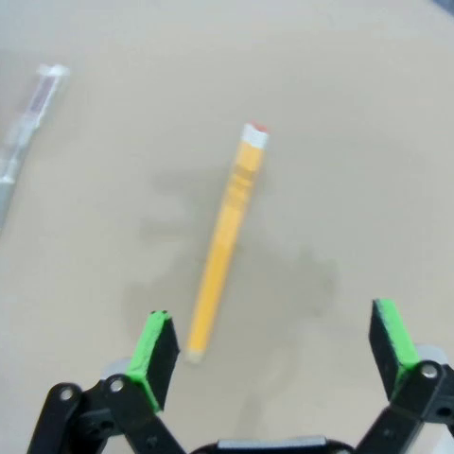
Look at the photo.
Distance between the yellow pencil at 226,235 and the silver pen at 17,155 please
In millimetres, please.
My estimate is 169 millimetres.
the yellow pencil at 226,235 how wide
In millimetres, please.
Roughly 17 millimetres.
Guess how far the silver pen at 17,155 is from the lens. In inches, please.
Looks like 7.7 inches.
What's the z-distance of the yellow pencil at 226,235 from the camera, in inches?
9.6 inches.
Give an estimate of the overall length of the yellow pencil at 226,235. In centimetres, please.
Estimated 18.1 centimetres.
